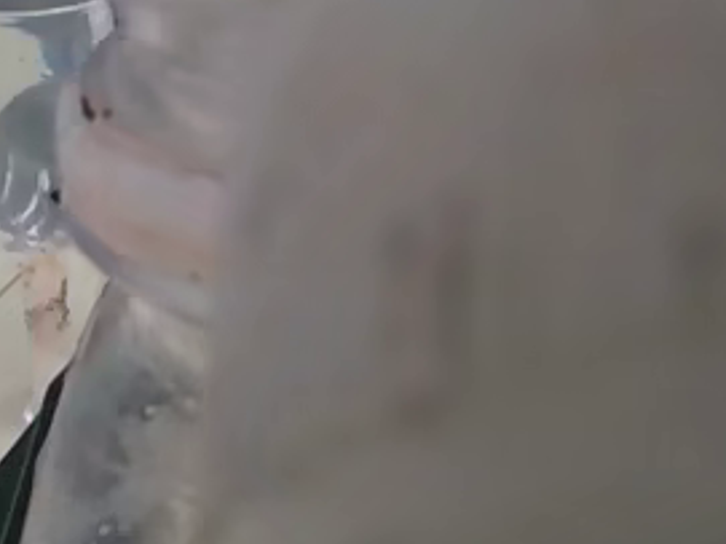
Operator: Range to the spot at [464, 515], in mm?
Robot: 80 mm.
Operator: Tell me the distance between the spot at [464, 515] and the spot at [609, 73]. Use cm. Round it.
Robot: 4 cm.
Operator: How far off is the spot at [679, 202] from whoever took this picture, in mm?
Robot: 91 mm.
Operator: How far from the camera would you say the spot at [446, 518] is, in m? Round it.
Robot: 0.08 m.
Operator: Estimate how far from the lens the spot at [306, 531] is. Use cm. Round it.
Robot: 8 cm.
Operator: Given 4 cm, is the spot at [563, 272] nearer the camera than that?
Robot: No.
